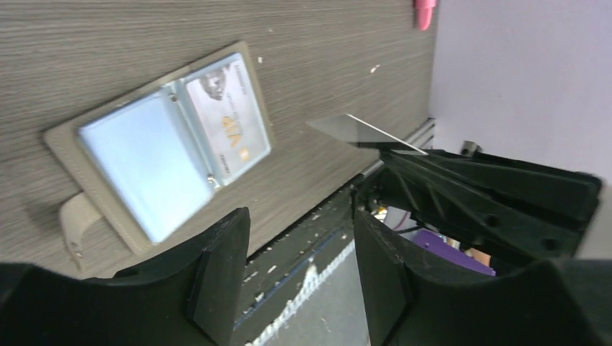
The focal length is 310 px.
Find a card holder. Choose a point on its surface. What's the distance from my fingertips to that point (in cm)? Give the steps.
Where the fingertips would meet: at (299, 212), depth ≈ 14.9 cm
Card holder: at (167, 144), depth ≈ 21.4 cm
Forward = object depth - fingertip depth = 21.4 - 14.9 = 6.5 cm
Right of the fingertips ≈ -9.3 cm
Down from the fingertips ≈ -3.9 cm
Distance = sqrt(forward^2 + right^2 + down^2) = sqrt(6.5^2 + (-9.3)^2 + (-3.9)^2) = 12.0 cm
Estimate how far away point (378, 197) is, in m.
0.546
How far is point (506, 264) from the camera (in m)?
0.223
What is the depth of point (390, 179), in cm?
54.0
